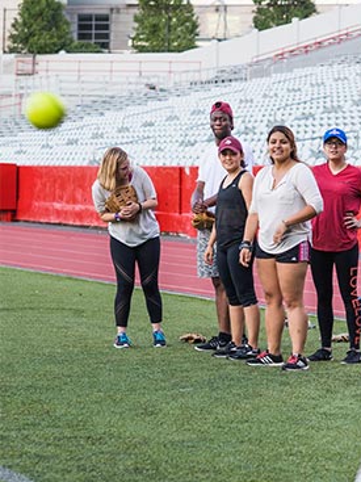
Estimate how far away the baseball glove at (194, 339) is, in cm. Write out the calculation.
Endpoints: (179, 338), (206, 338)
Physical size ≈ 22.7 cm
Size in pixels = 206 − 179 = 27 px
Focal length ≈ 1370 px
Depth = focal length × physical size / size in pixels = 1370 × 22.7 / 27 = 1151.8 cm
